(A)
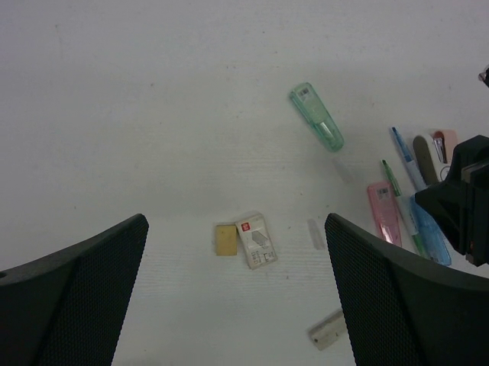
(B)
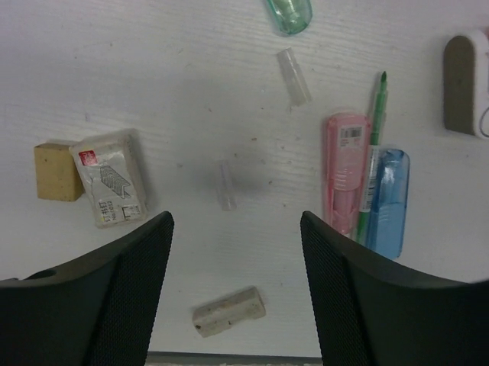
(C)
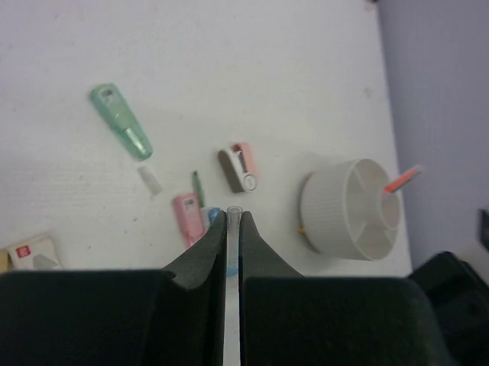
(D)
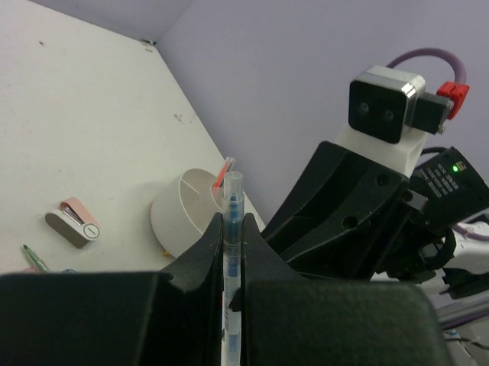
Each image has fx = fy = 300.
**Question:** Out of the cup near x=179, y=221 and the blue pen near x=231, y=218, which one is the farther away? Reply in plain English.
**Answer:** I think the cup.

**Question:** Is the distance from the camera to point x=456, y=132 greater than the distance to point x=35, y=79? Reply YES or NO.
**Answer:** YES.

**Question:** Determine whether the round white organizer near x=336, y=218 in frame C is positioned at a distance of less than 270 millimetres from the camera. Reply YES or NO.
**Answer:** NO.

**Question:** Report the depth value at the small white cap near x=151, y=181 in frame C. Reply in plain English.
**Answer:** Depth: 324 millimetres.

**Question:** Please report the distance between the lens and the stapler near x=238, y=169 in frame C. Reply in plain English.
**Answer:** Maybe 369 millimetres.

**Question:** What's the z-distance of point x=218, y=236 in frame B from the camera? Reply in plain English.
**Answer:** The depth is 212 millimetres.

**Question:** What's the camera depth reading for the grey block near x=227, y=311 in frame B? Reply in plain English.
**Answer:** The camera is 225 millimetres from the grey block near x=227, y=311 in frame B.

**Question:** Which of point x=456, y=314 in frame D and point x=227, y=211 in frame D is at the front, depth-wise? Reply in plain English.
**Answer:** Should be point x=227, y=211 in frame D.

